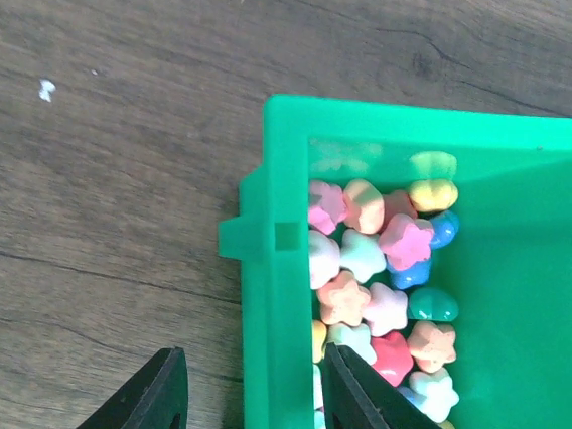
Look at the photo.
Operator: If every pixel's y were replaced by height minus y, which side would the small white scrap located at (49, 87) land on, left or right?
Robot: left
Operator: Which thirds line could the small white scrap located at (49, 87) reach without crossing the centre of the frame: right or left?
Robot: left
